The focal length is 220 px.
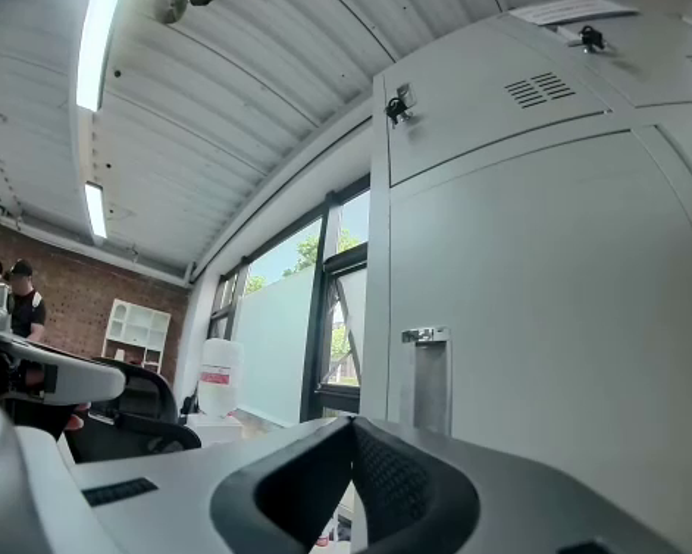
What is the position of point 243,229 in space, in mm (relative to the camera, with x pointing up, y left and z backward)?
(542, 1141, -2383)

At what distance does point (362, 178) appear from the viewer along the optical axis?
66.04 inches

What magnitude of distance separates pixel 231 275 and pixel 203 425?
8.687 feet

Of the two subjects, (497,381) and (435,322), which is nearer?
(497,381)

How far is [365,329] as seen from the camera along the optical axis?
0.21 meters

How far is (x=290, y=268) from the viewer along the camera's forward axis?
204.5 cm

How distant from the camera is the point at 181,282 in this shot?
3526mm

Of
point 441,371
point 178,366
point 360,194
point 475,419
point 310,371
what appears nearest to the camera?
point 475,419

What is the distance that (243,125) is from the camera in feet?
5.09

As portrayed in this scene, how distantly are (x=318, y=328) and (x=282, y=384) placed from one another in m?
0.61

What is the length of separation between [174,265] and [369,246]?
457.2cm

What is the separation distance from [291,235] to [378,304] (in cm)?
213.5

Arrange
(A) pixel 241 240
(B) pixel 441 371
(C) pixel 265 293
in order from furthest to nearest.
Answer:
1. (A) pixel 241 240
2. (C) pixel 265 293
3. (B) pixel 441 371

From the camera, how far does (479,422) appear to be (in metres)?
0.11

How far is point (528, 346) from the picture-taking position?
0.11 metres

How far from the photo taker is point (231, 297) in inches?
114.45

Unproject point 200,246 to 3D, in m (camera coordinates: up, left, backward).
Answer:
(0.531, 2.262, -3.178)

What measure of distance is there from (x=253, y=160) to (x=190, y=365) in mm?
2831

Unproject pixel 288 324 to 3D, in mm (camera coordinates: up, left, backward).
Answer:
(-370, 462, -1723)

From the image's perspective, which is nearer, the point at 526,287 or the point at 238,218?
the point at 526,287

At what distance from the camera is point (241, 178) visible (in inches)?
80.96

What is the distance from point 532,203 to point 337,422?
205mm

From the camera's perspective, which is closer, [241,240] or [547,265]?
[547,265]
